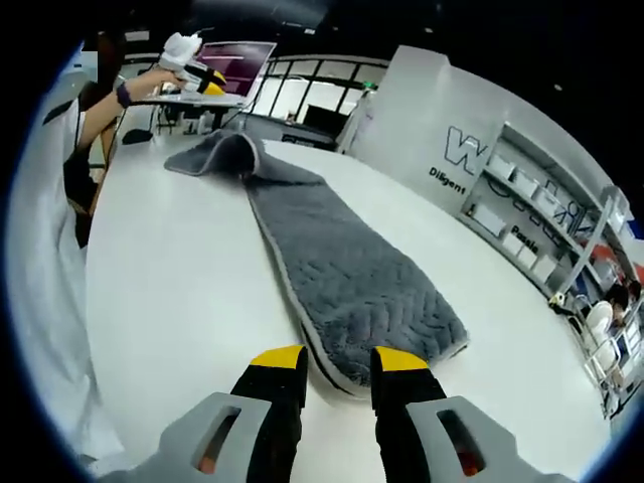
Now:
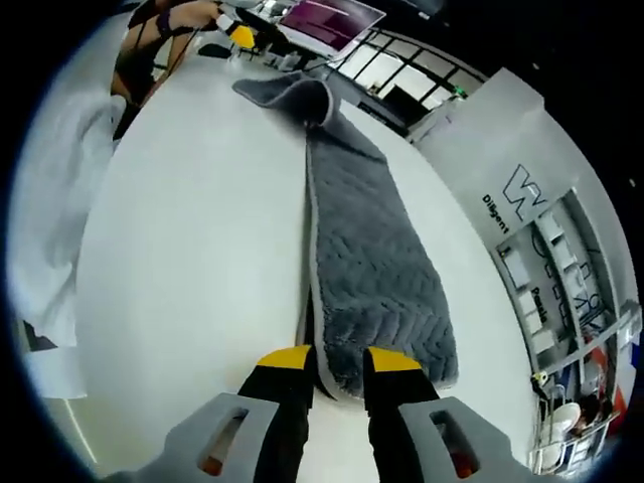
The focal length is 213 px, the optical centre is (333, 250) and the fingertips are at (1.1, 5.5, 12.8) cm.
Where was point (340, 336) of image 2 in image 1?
[338, 342]
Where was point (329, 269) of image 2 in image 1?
[307, 292]
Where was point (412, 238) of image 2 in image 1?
[373, 238]
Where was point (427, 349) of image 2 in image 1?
[426, 325]
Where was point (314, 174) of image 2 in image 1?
[264, 218]
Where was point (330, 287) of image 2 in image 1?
[314, 307]
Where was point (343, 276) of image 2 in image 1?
[322, 293]
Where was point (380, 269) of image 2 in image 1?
[354, 275]
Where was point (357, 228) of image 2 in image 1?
[320, 250]
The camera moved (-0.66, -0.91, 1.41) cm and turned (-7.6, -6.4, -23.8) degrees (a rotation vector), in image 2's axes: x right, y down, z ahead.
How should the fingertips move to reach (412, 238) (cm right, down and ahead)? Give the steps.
In image 1: (373, 238)
Lens distortion: small
Without the rotation = (373, 238) rotated by (7.6, 6.4, 23.8) degrees = (406, 232)
Disparity in x = 406 - 412 = -6 px, too small to triangulate
Depth: about 25.6 cm
Right of the camera: about 9.8 cm
Down from the camera: about -1.5 cm
From the fingertips = (right, down, depth) - fingertips = (9.8, -1.5, 25.6) - (1.1, 5.5, 12.8) = (8.7, -7.0, 12.8) cm
Would closing now pinch that exact spot? no
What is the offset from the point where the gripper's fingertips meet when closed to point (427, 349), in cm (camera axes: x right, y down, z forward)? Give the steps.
In image 1: (426, 325)
Lens distortion: too large to triangulate
Depth: about 15.9 cm
Right of the camera: about 8.1 cm
Down from the camera: about 8.6 cm
From the fingertips = (right, down, depth) - fingertips = (8.1, 8.6, 15.9) - (1.1, 5.5, 12.8) = (7.0, 3.1, 3.1) cm
Would closing now pinch that exact spot? no
